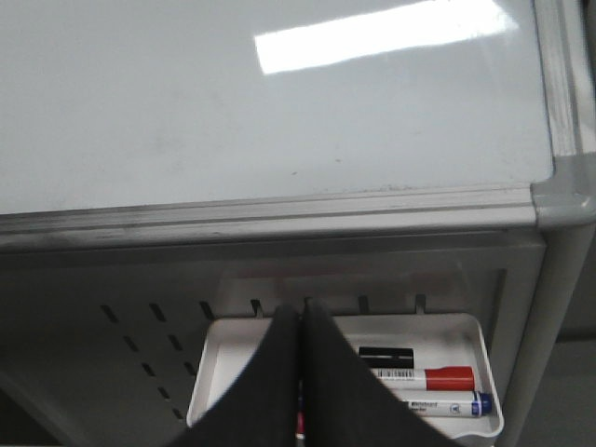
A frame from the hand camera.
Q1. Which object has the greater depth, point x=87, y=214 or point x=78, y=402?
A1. point x=78, y=402

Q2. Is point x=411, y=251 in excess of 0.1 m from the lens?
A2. yes

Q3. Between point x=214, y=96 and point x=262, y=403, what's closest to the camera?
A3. point x=262, y=403

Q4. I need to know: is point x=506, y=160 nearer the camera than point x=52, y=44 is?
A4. yes

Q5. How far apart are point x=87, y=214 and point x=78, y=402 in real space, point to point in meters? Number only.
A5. 0.312

